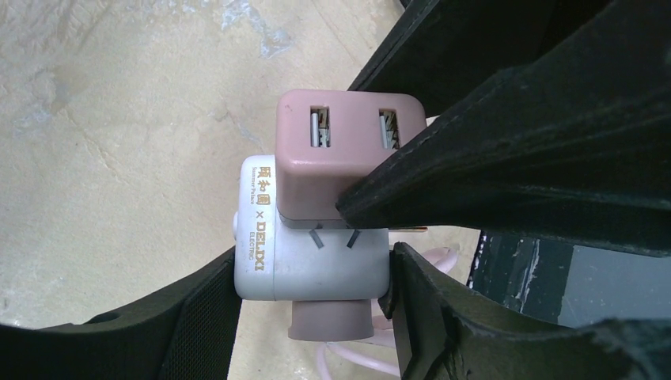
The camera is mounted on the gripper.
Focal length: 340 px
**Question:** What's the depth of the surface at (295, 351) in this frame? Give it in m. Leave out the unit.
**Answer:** 0.256

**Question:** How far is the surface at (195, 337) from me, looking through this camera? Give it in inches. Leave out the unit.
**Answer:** 3.4

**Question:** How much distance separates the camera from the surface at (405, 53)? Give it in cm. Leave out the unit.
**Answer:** 8.3

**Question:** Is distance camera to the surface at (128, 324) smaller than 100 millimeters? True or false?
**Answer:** True.

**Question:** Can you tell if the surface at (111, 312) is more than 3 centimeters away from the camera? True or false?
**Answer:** True.

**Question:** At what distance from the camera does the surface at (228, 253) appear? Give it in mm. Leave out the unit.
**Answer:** 125

